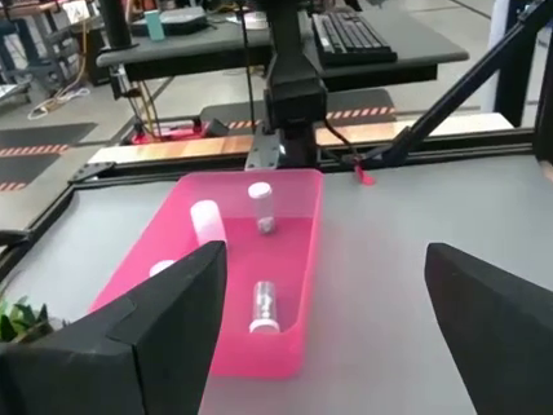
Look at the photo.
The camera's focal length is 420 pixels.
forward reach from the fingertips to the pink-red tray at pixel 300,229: 14.6 in
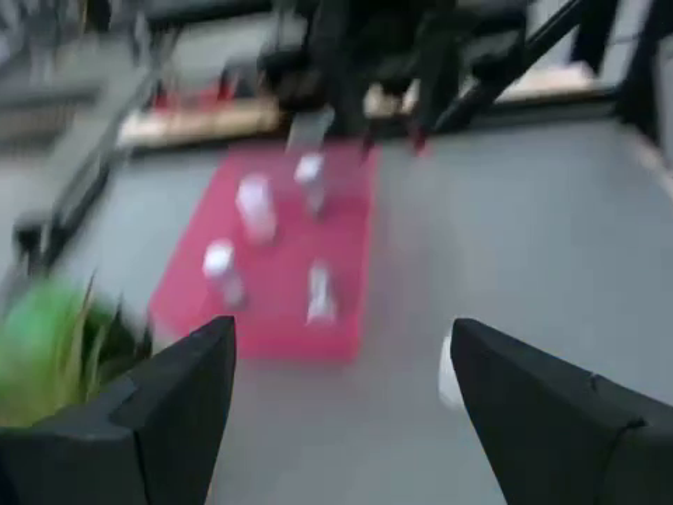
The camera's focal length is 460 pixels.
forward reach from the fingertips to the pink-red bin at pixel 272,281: 13.2 in
